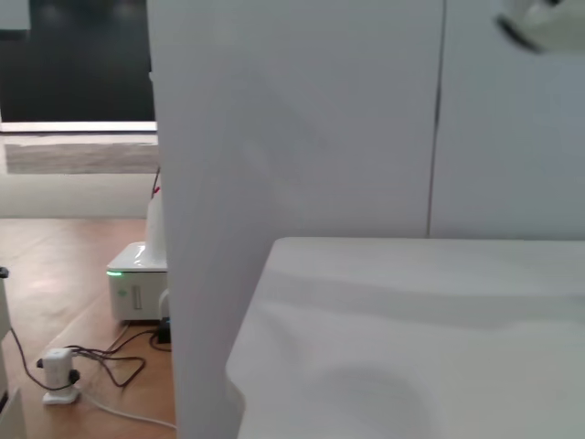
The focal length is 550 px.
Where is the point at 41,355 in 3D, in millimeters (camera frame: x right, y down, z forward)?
(-765, 396, 1665)

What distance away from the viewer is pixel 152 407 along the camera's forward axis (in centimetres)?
141.5

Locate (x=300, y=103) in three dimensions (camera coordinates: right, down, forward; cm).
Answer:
(0.2, -15.4, 71.5)

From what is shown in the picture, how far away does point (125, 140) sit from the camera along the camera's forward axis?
4838 millimetres

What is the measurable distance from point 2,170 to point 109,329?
8.597 ft

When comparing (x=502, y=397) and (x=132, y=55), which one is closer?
(x=502, y=397)

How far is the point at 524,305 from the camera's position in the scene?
562 millimetres

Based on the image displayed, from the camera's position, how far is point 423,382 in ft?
1.35

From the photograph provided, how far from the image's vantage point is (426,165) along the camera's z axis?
0.73 metres

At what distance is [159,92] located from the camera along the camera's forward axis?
716 mm

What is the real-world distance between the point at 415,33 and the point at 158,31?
319 millimetres

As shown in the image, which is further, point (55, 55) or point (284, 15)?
point (55, 55)

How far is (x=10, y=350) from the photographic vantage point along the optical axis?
1.68 meters

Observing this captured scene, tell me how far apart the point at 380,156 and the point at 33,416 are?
3.771 ft

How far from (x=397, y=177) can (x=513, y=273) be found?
0.19 metres

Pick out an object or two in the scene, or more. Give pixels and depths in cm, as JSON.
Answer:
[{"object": "small white box", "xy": [138, 291], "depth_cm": 182.1}]

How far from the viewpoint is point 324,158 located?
0.73m

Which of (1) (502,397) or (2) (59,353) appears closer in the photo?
(1) (502,397)
